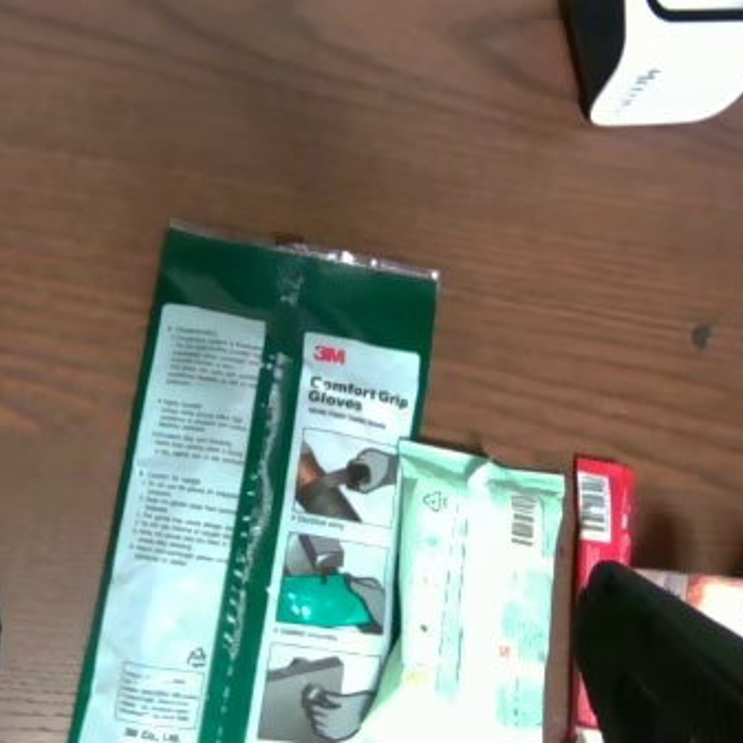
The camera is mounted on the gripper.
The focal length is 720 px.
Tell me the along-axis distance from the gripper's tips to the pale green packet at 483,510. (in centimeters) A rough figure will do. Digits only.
19
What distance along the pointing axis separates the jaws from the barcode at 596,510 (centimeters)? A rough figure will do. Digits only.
21
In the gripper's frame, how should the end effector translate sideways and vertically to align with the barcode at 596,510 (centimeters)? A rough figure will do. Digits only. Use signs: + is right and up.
[15, -15]
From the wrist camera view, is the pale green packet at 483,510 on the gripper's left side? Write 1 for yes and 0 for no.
0
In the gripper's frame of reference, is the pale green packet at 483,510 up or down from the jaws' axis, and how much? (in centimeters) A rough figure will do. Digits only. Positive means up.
-14
